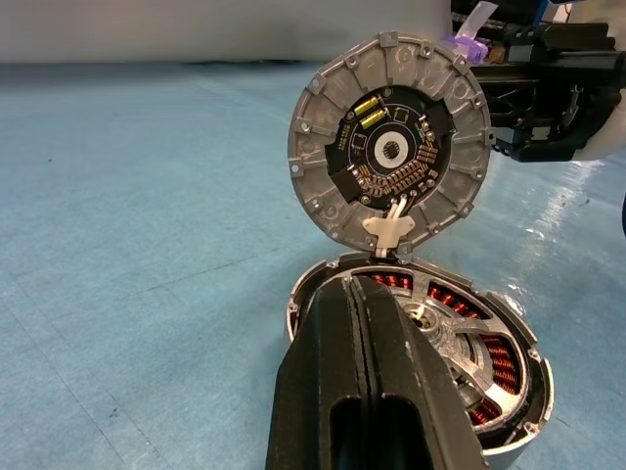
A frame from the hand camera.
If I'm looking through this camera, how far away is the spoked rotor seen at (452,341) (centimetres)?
Looks like 13.3 cm.
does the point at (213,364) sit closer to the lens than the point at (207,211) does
yes
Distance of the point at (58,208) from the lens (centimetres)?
The camera is 22.3 cm from the point at (58,208).
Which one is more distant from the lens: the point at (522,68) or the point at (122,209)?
Looks like the point at (122,209).
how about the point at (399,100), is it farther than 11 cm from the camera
yes
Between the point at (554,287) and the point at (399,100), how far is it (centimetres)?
It's about 15.8 cm.
